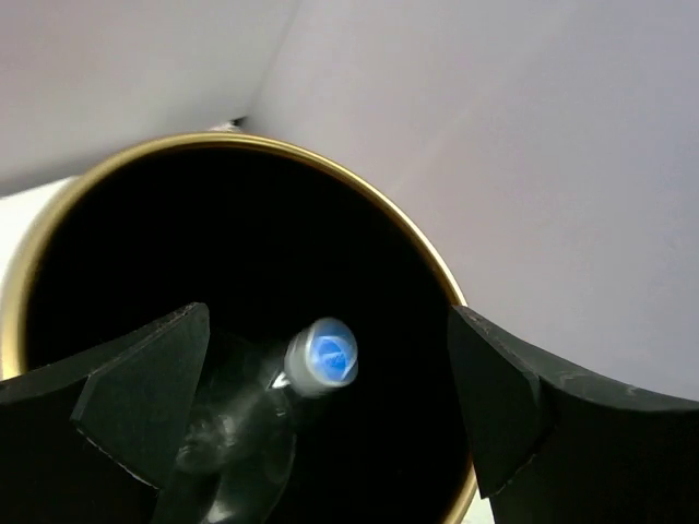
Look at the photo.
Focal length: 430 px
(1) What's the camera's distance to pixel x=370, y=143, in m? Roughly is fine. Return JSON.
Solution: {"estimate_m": 0.57}
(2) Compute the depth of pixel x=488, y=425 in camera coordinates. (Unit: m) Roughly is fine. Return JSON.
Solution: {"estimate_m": 0.11}
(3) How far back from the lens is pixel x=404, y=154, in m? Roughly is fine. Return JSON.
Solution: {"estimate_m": 0.55}
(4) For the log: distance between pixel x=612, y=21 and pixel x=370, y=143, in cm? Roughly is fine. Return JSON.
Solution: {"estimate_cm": 28}
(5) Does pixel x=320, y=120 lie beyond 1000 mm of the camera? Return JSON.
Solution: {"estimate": false}
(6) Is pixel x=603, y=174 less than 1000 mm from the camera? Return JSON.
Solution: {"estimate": true}
